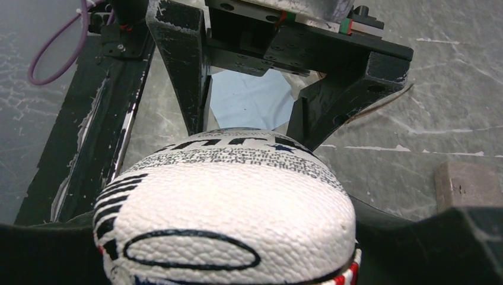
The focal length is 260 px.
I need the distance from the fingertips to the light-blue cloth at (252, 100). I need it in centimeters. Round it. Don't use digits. Twenty-nine centimetres
